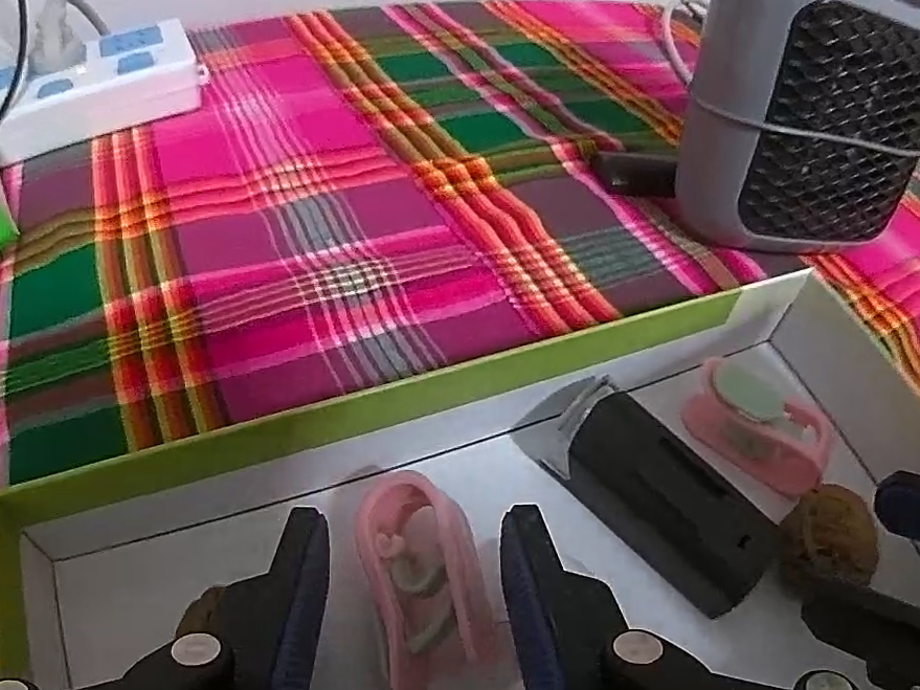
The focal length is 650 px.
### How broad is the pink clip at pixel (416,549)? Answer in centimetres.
2.3 cm

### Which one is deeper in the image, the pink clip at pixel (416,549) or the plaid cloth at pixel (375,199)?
the plaid cloth

